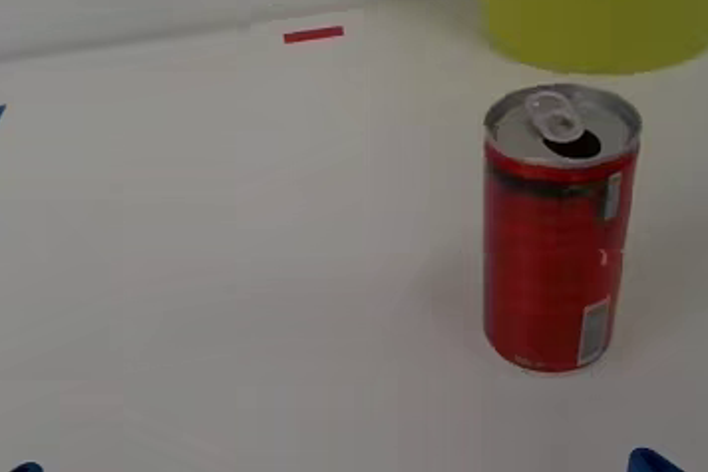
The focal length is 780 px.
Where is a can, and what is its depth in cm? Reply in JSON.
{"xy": [557, 230], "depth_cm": 26.4}
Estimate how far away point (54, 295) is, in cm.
38.4
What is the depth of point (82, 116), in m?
0.54
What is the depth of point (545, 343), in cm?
29.8
